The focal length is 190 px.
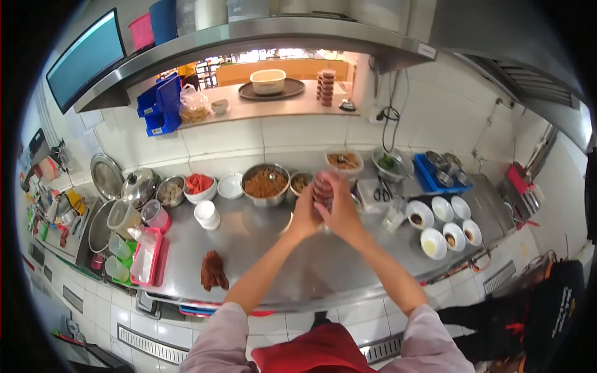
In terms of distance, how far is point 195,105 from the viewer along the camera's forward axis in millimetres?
691

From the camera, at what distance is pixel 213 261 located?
0.63 metres

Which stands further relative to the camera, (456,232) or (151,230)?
(456,232)

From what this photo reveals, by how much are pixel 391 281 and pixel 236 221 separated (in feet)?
2.27

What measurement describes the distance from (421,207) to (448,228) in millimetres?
193

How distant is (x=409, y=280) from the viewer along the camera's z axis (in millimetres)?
339

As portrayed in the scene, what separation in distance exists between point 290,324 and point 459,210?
4.729ft

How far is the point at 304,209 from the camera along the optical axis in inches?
17.71

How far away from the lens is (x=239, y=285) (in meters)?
0.38

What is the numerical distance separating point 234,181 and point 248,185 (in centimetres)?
13.6

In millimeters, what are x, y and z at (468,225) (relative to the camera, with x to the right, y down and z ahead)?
(935, 172, 814)

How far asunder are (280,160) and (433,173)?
2.692 feet

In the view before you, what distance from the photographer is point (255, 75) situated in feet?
2.99

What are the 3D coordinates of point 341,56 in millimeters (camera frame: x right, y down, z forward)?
(569, -2452, 2677)

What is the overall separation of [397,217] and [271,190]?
560mm

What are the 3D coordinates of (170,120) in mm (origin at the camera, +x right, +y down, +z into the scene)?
(-620, -336, 641)

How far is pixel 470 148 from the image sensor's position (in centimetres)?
111.9

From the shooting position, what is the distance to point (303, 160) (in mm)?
863

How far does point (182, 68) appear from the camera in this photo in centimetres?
221.0
